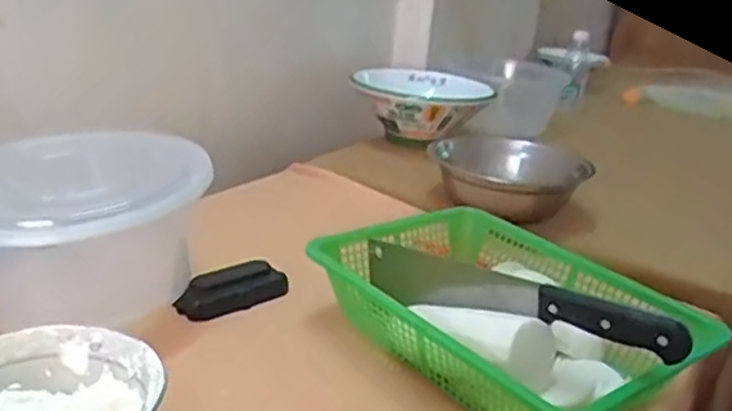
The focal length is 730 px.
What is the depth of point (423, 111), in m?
1.154
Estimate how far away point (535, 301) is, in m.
0.579
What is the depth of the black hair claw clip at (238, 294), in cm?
69.6
